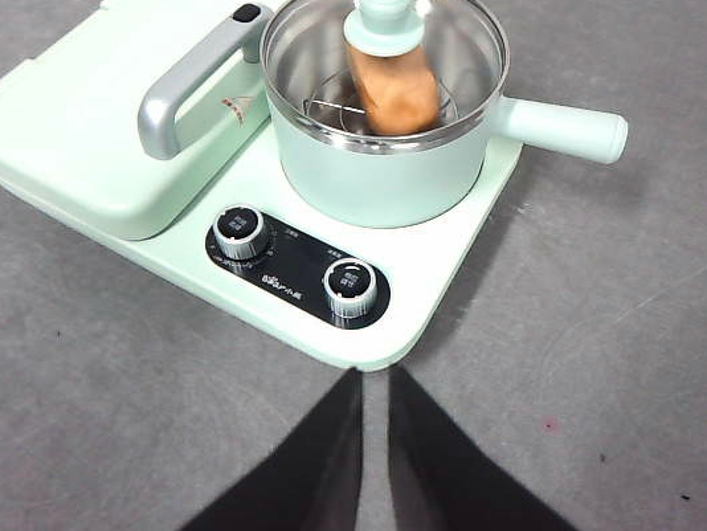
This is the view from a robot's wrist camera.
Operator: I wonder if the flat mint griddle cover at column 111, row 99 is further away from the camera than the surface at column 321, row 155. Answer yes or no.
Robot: yes
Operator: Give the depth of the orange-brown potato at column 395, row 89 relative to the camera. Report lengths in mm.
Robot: ~370 millimeters
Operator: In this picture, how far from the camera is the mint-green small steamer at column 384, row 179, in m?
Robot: ~0.365 meters
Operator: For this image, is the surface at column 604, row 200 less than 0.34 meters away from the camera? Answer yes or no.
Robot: no
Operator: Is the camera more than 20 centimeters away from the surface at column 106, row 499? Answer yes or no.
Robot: yes
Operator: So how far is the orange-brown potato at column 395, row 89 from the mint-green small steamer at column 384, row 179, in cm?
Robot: ~5.8 centimeters
